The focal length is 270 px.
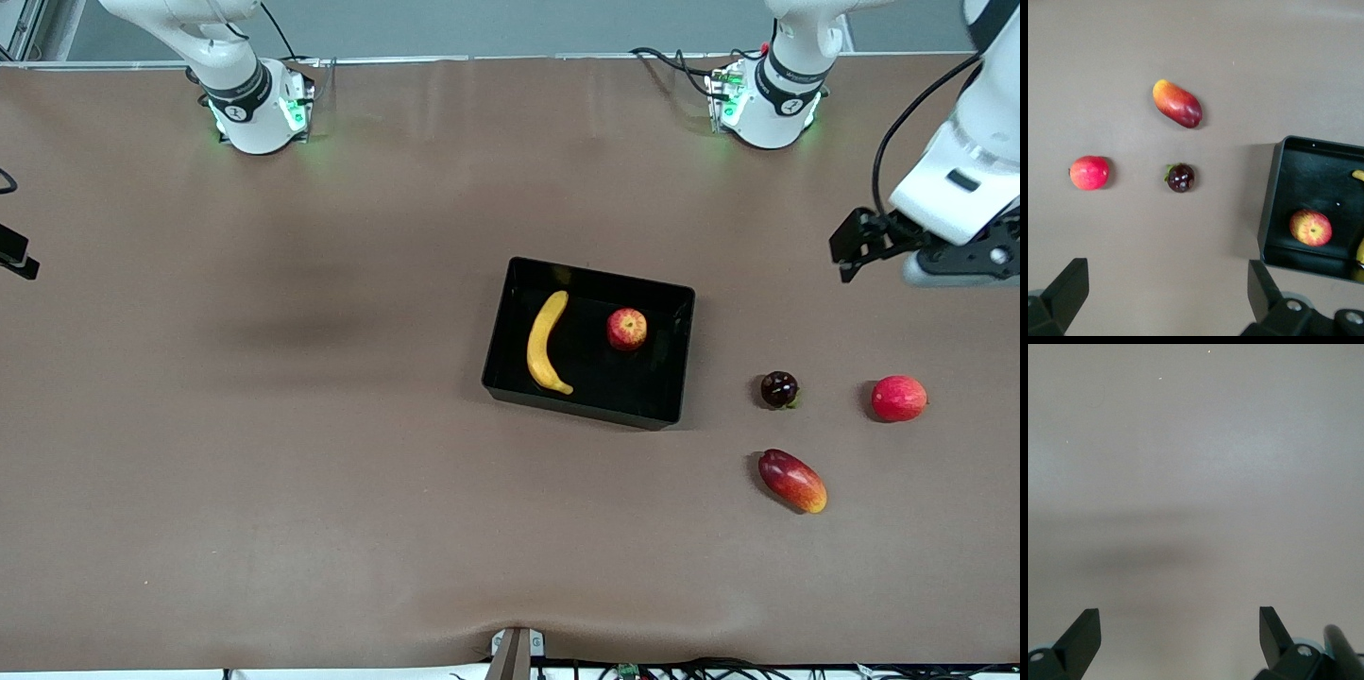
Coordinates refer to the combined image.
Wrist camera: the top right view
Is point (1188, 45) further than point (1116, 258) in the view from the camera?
No

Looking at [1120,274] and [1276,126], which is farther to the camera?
[1120,274]

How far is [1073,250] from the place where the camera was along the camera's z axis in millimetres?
631

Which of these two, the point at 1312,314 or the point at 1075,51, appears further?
the point at 1075,51

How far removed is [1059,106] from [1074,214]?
0.827 ft

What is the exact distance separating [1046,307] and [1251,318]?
2.015 ft

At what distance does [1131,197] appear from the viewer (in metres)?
0.611

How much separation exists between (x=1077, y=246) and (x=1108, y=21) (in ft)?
1.704

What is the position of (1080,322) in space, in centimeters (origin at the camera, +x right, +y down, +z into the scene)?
(-28.2, 37.8, 64.3)

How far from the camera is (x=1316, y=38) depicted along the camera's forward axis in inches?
22.16

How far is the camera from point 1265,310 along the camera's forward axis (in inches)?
4.62

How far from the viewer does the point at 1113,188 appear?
613 mm

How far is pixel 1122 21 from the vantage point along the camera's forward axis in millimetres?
587

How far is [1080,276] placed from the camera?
0.138 meters

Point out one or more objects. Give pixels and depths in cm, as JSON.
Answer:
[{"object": "box", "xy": [1269, 203], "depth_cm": 50.6}]

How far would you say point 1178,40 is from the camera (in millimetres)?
581

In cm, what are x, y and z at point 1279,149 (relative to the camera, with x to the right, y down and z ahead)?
(15.2, -3.4, 50.1)

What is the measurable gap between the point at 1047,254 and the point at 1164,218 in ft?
0.993
